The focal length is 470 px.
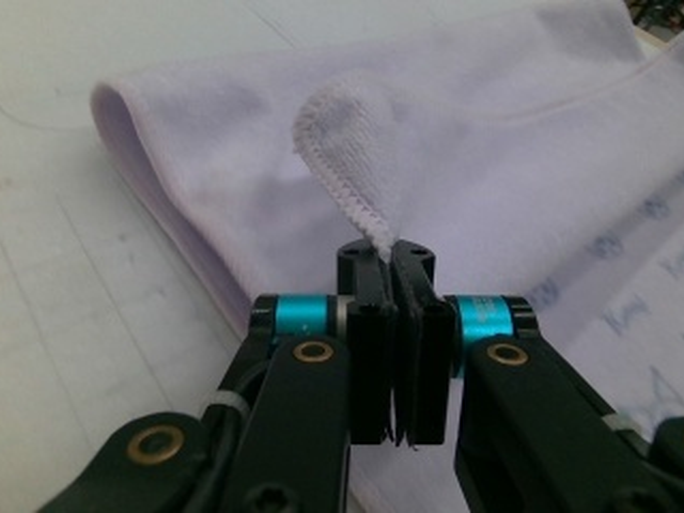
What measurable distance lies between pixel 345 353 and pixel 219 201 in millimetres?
99

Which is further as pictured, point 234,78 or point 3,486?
point 234,78

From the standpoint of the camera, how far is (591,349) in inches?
6.51

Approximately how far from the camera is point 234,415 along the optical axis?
0.062 metres

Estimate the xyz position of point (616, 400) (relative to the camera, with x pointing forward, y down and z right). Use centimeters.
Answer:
(15.4, 4.8, 9.1)

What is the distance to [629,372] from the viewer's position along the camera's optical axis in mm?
163

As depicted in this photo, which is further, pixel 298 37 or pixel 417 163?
pixel 298 37

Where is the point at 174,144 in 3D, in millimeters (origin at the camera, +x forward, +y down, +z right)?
(160, -39, -58)

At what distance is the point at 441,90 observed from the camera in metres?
0.239

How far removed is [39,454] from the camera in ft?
0.347

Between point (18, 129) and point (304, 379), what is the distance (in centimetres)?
16.7

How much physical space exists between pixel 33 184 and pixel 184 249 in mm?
60

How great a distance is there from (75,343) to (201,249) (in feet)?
0.141

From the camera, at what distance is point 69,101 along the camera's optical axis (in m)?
0.184

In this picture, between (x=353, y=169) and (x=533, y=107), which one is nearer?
(x=353, y=169)

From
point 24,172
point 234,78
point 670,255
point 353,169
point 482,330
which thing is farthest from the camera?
point 670,255

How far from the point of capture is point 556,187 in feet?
0.664

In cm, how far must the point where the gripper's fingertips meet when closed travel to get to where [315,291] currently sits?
3.6

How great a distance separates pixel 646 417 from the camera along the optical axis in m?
0.151

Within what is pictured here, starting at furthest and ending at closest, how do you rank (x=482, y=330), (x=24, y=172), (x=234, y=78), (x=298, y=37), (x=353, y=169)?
(x=298, y=37)
(x=234, y=78)
(x=24, y=172)
(x=353, y=169)
(x=482, y=330)

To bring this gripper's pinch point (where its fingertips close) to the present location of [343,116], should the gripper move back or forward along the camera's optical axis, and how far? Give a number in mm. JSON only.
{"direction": "forward", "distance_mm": 20}

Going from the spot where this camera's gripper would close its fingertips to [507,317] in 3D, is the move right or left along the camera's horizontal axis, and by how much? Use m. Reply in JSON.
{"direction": "right", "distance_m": 0.021}

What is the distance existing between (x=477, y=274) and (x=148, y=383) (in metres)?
0.110

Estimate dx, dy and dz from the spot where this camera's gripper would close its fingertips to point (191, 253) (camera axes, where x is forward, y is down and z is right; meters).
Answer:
(0.028, -0.008, -0.054)

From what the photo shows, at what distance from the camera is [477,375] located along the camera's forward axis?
6.9cm

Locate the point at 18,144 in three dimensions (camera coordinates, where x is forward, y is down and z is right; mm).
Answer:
(164, -40, -116)
